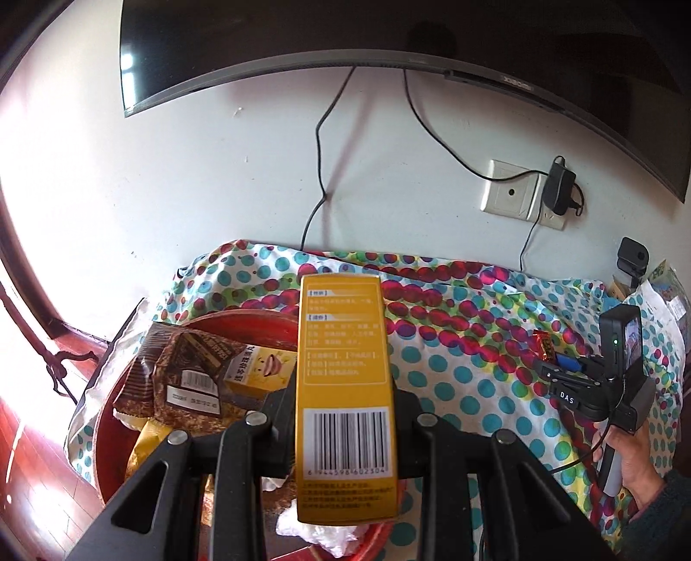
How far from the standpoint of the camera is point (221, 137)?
0.33 meters

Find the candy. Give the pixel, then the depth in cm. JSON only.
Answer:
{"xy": [545, 345], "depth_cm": 28.6}

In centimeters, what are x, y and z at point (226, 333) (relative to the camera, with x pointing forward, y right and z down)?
(31.3, -14.5, 4.6)

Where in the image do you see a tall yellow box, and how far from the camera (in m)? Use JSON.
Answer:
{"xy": [343, 370], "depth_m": 0.082}

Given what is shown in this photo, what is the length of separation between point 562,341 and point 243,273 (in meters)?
0.53

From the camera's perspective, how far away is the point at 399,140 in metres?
0.31

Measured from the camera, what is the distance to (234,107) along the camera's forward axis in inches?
11.58

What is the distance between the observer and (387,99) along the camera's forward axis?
10.77 inches

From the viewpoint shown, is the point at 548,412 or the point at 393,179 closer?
the point at 548,412

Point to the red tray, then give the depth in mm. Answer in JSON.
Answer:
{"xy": [242, 322], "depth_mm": 312}

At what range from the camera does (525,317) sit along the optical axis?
345 millimetres

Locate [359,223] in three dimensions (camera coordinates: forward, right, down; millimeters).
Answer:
(408, 29, -116)

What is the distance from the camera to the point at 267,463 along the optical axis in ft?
0.21

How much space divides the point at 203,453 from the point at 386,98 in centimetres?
38.7

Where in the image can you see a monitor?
(345, 39)

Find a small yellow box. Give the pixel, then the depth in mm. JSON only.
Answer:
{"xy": [258, 373], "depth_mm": 254}

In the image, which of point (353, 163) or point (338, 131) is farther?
point (353, 163)

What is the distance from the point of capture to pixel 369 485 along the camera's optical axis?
63mm

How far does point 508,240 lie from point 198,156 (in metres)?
0.54

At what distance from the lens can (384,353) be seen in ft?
0.28

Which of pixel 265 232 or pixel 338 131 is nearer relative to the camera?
pixel 338 131

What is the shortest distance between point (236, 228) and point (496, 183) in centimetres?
43.6
